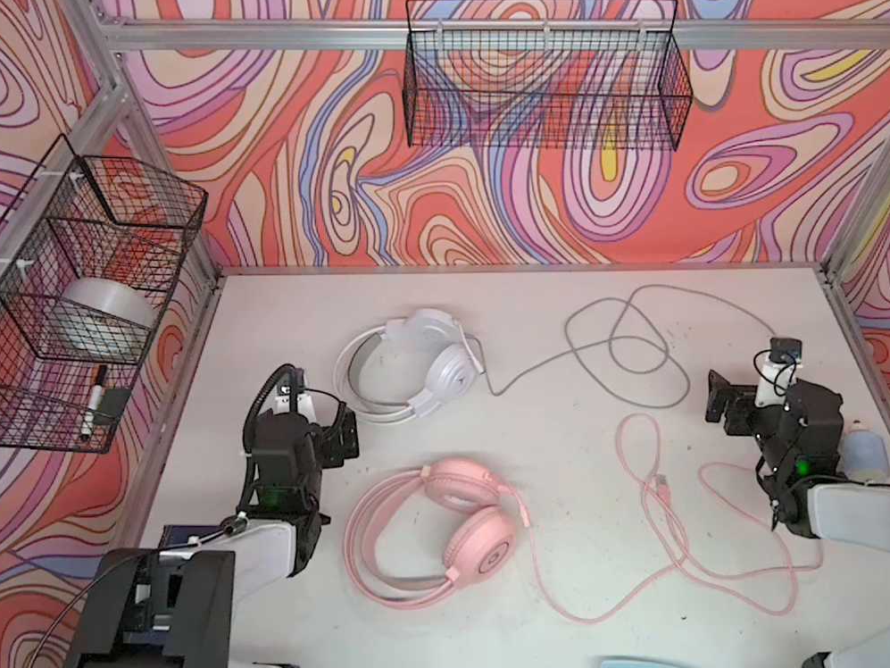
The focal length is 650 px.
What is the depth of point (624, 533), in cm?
91.3
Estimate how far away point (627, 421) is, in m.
1.027
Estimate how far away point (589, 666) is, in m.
0.797
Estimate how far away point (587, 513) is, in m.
0.926
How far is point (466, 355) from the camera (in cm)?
99.0
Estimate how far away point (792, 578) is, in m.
0.868
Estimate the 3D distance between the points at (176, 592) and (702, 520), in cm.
69.2
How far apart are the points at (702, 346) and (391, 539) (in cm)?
61.0
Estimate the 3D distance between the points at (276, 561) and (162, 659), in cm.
18.7
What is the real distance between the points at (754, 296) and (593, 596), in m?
0.652
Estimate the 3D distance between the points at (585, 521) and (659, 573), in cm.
11.8
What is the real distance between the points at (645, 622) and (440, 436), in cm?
39.2
